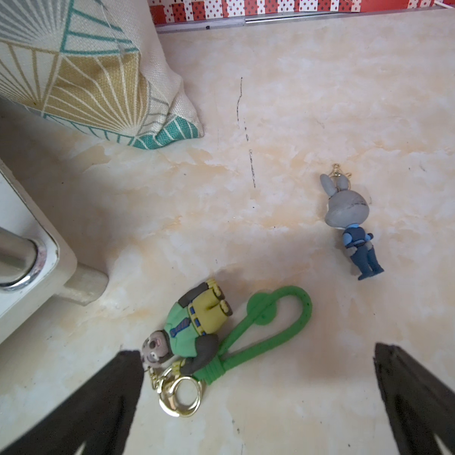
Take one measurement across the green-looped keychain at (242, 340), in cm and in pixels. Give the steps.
Real size ≈ 12.3 cm
Edge pixels: (159, 400), (307, 294)
Apparent size = √((307 - 159)² + (400 - 294)²) = 182 px
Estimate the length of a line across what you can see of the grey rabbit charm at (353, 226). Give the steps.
Real size ≈ 8.5 cm
Edge pixels: (323, 174), (380, 272)
Apparent size = √((380 - 323)² + (272 - 174)²) = 113 px
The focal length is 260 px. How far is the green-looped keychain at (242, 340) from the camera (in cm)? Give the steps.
Depth = focal length × real size / apparent size = 260 × 12.3 / 182 = 17.6 cm
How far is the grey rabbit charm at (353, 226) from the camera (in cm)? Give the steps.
Depth = focal length × real size / apparent size = 260 × 8.5 / 113 = 19.6 cm
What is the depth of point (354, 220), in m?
0.197
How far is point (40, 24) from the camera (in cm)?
15.9
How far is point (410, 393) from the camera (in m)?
0.076
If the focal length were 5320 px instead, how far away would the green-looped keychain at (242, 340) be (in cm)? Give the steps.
Depth = focal length × real size / apparent size = 5320 × 12.3 / 182 = 359.5 cm
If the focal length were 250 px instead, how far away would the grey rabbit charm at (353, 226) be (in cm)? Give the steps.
Depth = focal length × real size / apparent size = 250 × 8.5 / 113 = 18.8 cm
